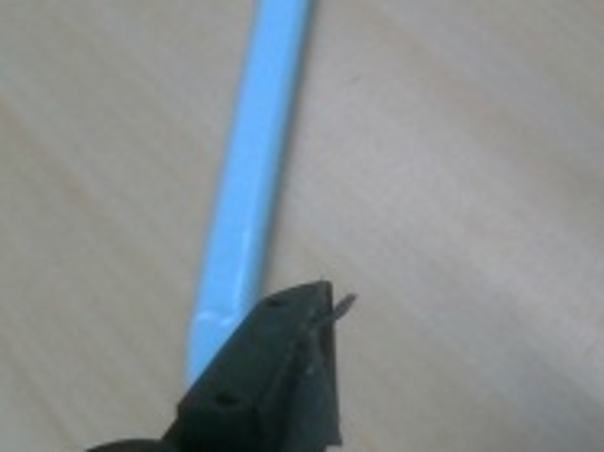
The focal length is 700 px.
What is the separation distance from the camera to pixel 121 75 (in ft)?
0.73

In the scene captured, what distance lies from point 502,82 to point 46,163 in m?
0.13

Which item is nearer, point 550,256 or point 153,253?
point 550,256

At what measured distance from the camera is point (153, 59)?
0.724 ft

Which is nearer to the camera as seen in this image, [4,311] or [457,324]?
[457,324]

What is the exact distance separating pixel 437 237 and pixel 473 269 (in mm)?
13

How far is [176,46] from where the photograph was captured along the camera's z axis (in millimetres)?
220

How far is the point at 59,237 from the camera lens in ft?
0.68

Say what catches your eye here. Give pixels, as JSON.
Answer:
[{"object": "light blue stick", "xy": [256, 163]}]

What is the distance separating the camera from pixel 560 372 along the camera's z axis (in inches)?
6.13

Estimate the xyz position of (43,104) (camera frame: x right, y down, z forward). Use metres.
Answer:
(-0.072, -0.034, 0.225)

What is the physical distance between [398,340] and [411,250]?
0.02m

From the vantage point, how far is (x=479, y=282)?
16.9cm

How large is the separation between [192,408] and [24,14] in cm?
20.0

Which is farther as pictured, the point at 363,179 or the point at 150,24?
the point at 150,24

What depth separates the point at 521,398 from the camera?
0.513 ft

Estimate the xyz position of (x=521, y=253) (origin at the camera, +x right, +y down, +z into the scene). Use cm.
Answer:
(5.5, 0.7, 16.9)

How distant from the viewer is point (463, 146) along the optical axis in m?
0.18
